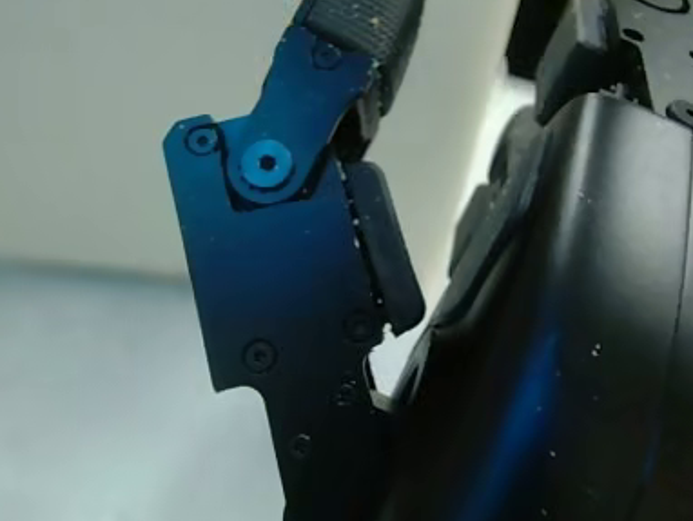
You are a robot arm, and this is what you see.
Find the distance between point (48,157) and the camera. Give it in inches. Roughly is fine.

9

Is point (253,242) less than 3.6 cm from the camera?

No

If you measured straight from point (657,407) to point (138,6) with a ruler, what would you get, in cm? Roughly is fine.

20

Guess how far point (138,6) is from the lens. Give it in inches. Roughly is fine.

7

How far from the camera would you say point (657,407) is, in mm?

53

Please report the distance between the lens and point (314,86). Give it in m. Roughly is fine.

0.08

